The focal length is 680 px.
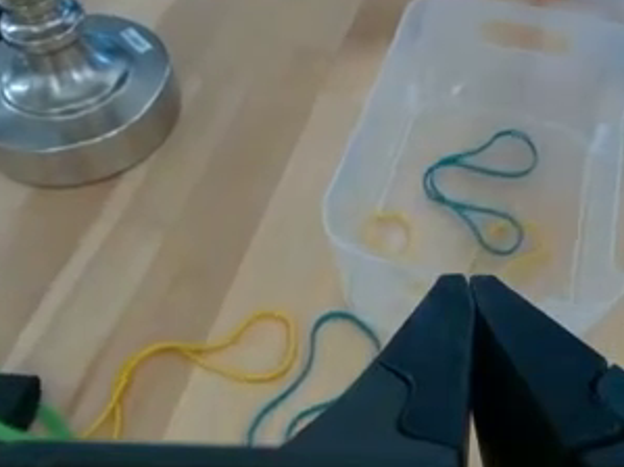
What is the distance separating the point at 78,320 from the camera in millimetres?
376

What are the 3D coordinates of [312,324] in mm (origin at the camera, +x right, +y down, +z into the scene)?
(1, 48, 365)

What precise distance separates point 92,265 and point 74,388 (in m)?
0.073

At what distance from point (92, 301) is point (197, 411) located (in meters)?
0.090

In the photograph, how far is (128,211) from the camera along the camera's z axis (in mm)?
416

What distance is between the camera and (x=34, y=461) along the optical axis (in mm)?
37

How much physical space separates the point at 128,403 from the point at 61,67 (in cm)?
20.1

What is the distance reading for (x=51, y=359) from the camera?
1.196ft

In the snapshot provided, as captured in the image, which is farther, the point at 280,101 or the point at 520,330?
the point at 280,101

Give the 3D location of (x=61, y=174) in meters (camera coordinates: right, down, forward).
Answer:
(-0.148, -0.036, 0.418)

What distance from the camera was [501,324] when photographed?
0.277 feet

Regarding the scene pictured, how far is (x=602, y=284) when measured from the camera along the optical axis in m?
0.364

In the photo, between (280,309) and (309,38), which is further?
(309,38)

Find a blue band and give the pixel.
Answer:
[437, 184]

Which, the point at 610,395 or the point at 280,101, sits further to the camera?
the point at 280,101

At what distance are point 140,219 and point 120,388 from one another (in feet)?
0.343

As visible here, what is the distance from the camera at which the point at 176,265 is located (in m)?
0.392

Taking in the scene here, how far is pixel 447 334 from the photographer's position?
8.1 cm
